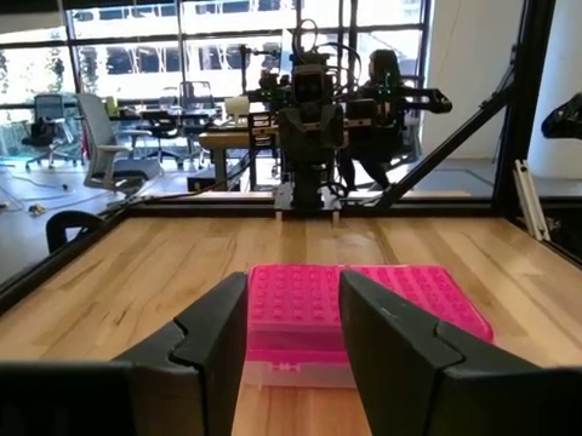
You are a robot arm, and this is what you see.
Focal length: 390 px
how far the box at [296, 317] from point [553, 155]
Report lengths in metres. A rough figure will do.
4.4

how far point [526, 196] from point [23, 93]
Report lengths in metres. A rough figure will do.
5.2

how far point [150, 110] from point [444, 99]
Report lengths in metres. A rough figure will do.
3.0

how far point [237, 147] from point [7, 299]
Report lengths in metres. A rough figure will do.
1.5

So how far away from us is the box at [296, 317] in this picture? Report lengths in metres. A rough figure will do.
0.3

How far does the camera sit from point [150, 110]? Report lengths in metres. A rough figure will do.
3.9

between point [553, 155] and point [7, 299] which is further from camera
point [553, 155]

